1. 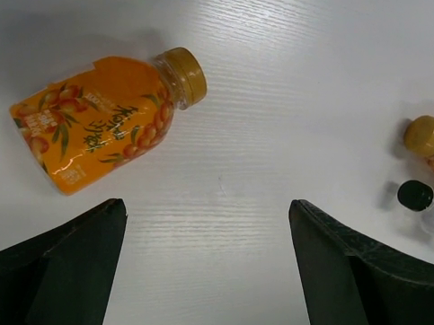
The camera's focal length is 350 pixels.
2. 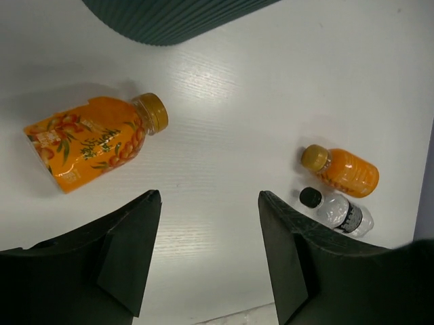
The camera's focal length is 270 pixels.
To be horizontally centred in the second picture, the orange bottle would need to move left.
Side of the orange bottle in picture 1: left.
